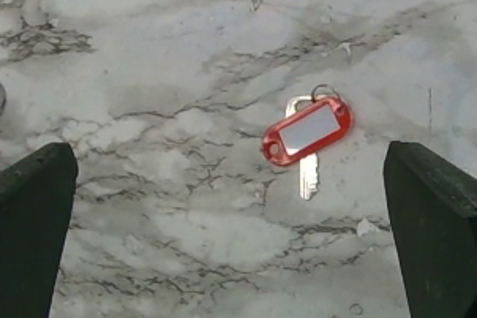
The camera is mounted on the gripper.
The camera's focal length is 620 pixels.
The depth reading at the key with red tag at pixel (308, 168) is 311 millimeters.
